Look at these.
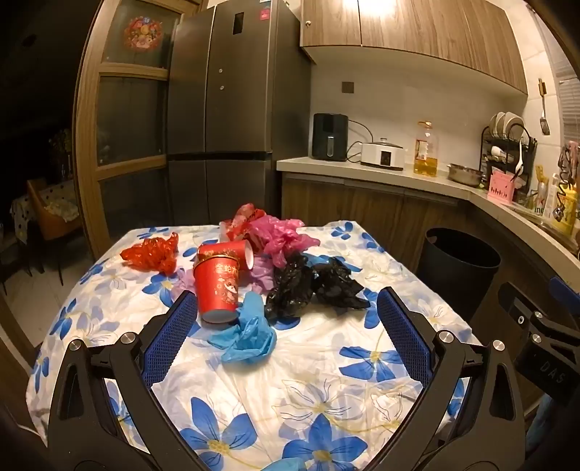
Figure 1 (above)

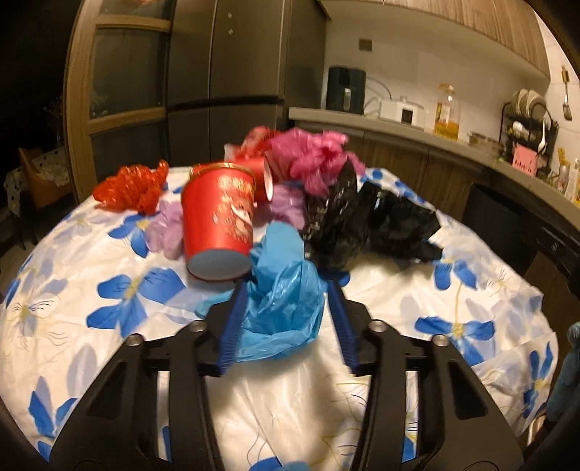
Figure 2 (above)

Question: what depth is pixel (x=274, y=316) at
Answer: I'd say 11.4 cm.

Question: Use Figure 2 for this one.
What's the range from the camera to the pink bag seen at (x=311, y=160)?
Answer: Around 23.8 cm.

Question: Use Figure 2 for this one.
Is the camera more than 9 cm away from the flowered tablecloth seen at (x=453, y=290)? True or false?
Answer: true

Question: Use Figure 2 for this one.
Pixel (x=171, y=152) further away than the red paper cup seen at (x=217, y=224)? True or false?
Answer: true

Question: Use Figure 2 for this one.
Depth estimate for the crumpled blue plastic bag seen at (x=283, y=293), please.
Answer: 11.4 cm from the camera.

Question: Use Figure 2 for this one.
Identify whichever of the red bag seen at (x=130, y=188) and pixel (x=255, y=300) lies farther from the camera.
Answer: The red bag seen at (x=130, y=188) is further away.

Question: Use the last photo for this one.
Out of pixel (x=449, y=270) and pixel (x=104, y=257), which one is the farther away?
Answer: Pixel (x=449, y=270) is the farther one.

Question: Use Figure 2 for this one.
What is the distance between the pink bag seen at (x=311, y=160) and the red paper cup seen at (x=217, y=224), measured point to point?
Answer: Approximately 13.6 cm.

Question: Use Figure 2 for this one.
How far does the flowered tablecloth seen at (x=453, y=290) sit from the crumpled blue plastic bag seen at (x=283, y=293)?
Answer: Somewhere around 20.5 cm.

